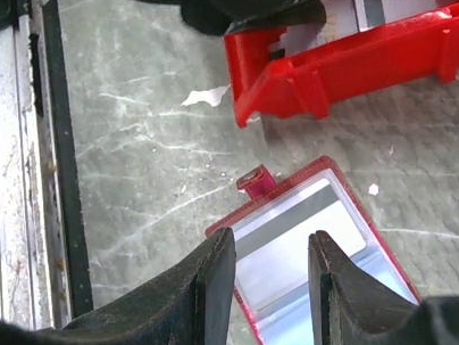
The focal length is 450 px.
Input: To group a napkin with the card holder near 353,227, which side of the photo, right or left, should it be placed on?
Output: right
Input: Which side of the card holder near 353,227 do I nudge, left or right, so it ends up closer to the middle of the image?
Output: right
